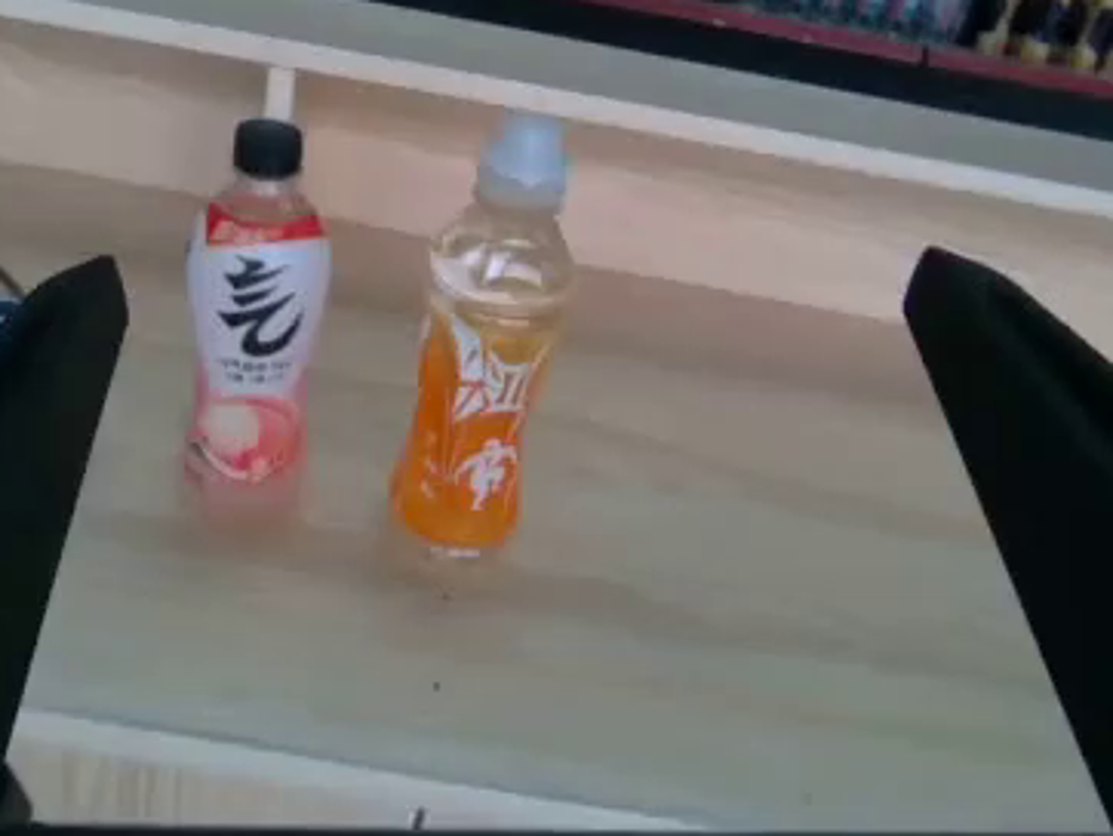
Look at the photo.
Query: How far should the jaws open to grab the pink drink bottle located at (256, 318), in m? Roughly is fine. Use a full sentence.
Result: A grasp on the pink drink bottle located at (256, 318) requires a jaw opening of about 0.06 m.
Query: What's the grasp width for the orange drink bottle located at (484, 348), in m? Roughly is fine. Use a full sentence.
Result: The width of the orange drink bottle located at (484, 348) is 0.05 m.
